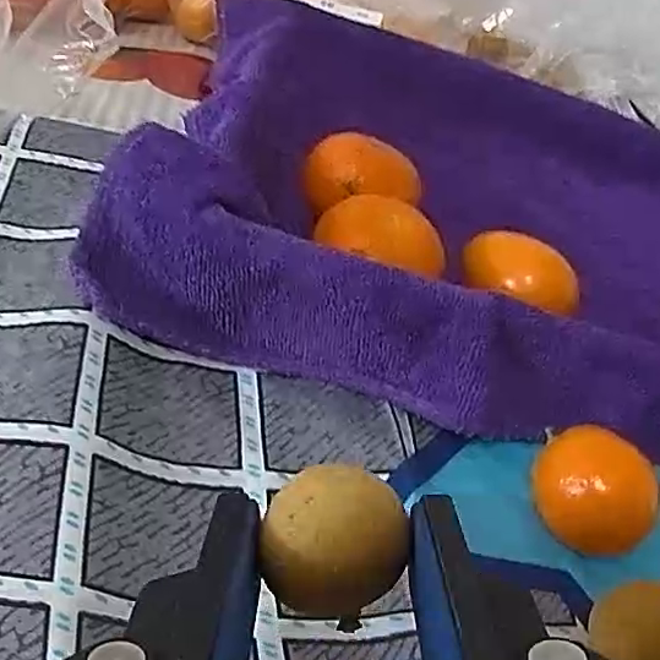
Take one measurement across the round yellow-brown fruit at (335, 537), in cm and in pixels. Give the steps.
Physical size ~ 2.4 cm
Endpoints: (314, 618), (355, 466)
Size in the image = sqrt((355 - 314)**2 + (618 - 466)**2) = 157 px
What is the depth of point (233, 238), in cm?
18.4
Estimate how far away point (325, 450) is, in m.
0.188
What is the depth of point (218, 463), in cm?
17.7
